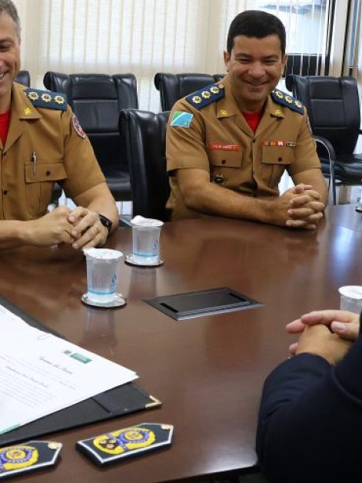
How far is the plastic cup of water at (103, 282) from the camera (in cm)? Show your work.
Endpoints: (103, 248), (104, 308)
Physical size ~ 12.3 cm
Apparent size = sqrt((104 - 103)**2 + (308 - 248)**2) = 60 px
Focal length ~ 790 px
Distance = focal length * physical size / apparent size = 790 * 12.3 / 60 = 161.9 cm
